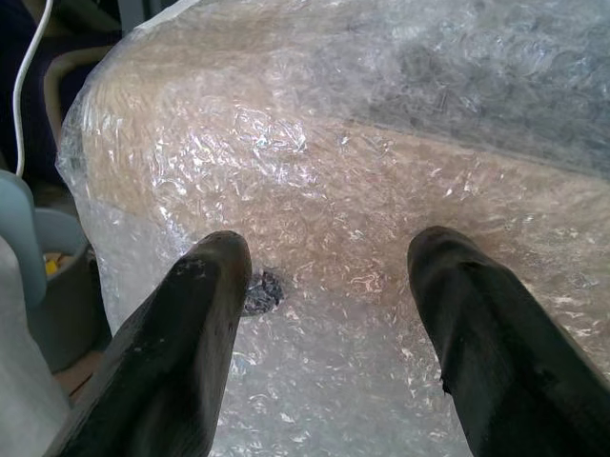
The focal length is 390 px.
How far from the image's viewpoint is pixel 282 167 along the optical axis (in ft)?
0.398

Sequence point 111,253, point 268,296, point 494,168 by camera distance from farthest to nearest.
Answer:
point 111,253 → point 268,296 → point 494,168

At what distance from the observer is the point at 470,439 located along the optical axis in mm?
74

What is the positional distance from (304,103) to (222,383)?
0.269 ft

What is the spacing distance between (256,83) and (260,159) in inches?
1.02

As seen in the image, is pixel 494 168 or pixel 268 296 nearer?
pixel 494 168

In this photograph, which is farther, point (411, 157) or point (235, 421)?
point (235, 421)

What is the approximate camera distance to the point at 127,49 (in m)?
0.158

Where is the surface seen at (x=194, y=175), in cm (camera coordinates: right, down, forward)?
(-4.0, -1.8, 13.4)

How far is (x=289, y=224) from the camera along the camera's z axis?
0.409ft

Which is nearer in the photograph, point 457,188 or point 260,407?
point 457,188

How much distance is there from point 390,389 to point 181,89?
12.6 cm

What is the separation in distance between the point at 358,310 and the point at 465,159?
0.183ft

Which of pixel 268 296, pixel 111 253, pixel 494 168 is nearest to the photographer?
pixel 494 168

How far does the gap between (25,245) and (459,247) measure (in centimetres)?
47.3

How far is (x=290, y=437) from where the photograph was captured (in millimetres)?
152

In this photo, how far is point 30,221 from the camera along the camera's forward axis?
16.32 inches

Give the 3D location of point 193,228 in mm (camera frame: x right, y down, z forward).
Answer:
(-42, 0, 138)

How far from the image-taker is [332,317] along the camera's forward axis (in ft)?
0.418

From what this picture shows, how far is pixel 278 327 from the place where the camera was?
0.441ft

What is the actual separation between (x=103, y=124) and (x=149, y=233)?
4.6 cm

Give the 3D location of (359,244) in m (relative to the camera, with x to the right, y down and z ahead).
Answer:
(0.015, 0.005, 0.118)

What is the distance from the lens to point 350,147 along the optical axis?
4.44 inches
